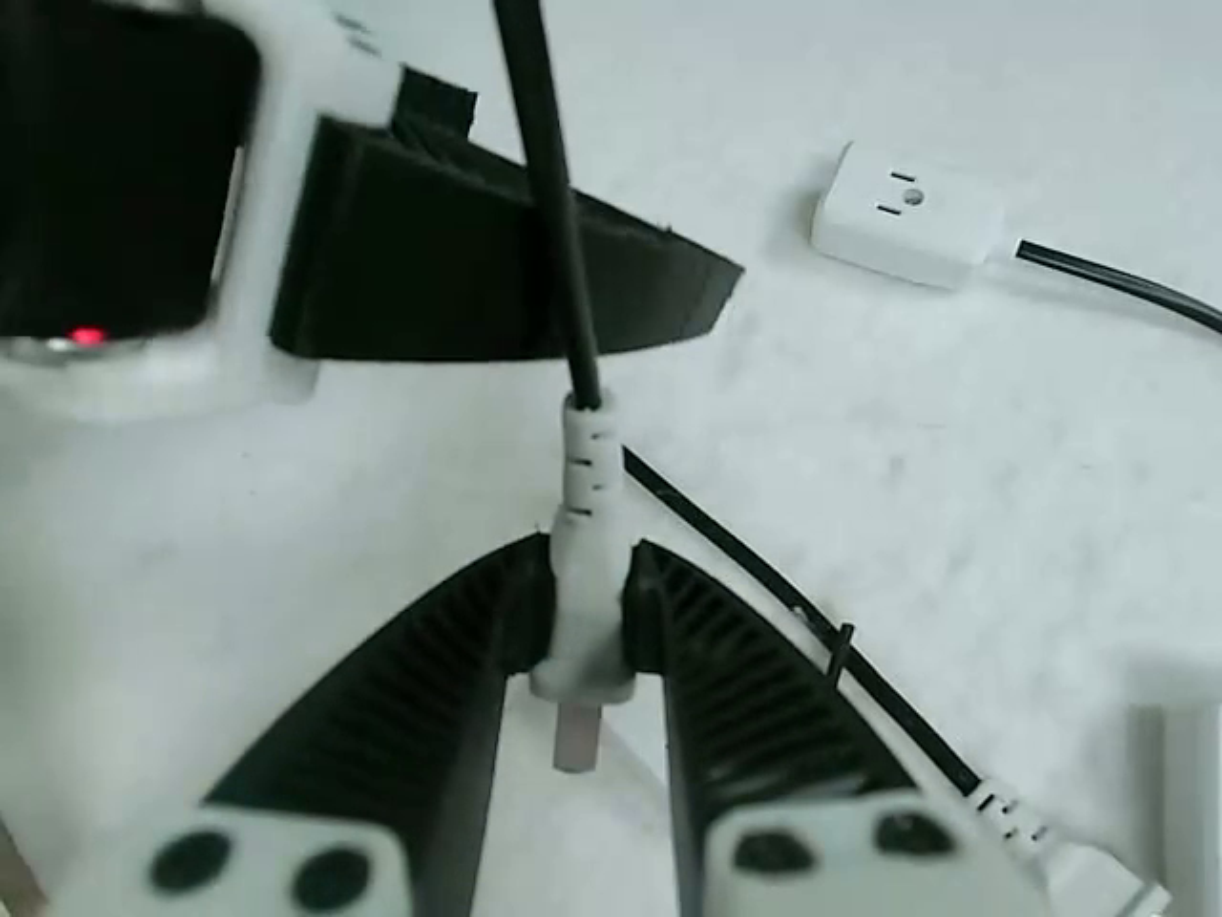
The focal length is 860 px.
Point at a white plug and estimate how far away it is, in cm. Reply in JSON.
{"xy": [902, 218], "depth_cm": 25.5}
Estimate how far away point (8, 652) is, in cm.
23.6
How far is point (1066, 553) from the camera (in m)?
0.227
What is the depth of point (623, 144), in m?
0.303
